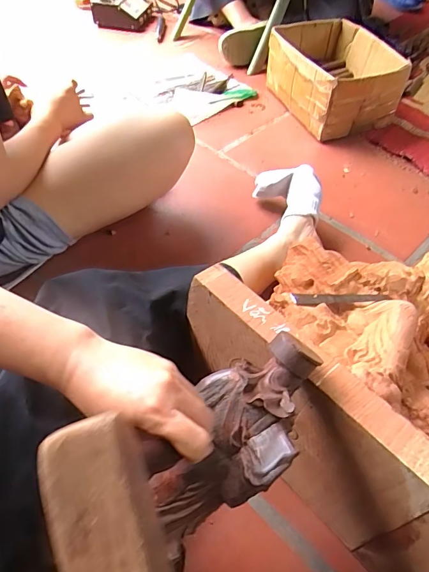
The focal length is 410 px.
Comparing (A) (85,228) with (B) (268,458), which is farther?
(A) (85,228)

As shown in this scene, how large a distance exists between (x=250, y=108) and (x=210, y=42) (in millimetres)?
395

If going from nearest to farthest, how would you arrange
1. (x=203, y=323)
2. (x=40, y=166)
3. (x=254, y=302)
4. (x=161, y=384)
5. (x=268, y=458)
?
(x=161, y=384)
(x=268, y=458)
(x=254, y=302)
(x=203, y=323)
(x=40, y=166)

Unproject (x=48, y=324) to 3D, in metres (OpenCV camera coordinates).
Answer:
(-0.128, 0.030, 0.314)

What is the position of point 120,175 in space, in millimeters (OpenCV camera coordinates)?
(-152, -179, 659)

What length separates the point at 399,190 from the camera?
0.92 metres

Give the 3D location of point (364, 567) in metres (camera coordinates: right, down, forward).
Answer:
(0.178, 0.335, 0.485)

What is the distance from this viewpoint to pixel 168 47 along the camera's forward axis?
1.42 metres

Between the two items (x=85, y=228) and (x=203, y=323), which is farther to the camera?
(x=85, y=228)

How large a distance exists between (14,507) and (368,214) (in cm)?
81.2

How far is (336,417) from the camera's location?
0.39 metres

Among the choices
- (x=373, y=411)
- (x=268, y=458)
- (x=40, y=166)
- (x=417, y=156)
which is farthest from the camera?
(x=417, y=156)

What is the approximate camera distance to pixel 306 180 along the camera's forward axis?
2.563 feet

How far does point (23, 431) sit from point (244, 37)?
48.63 inches

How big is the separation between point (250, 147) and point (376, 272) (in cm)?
53.5

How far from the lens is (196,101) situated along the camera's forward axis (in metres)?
1.09

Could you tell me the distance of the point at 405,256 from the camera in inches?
32.07

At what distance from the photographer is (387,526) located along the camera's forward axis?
0.41 meters

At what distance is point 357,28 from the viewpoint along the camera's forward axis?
1101 millimetres

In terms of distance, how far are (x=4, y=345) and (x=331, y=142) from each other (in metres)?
0.94

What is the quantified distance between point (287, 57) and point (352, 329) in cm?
80.0

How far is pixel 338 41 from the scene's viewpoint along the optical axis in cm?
114.9

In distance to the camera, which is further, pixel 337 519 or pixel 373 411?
pixel 337 519
